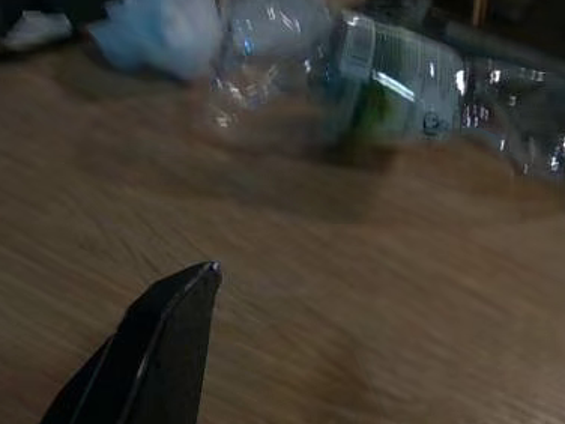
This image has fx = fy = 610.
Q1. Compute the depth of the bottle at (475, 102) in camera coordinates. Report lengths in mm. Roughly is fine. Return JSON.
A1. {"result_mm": 257}

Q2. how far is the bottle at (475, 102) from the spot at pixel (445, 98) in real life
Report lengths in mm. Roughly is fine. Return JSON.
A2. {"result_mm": 21}

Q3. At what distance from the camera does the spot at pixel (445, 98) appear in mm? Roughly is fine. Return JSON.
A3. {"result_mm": 244}

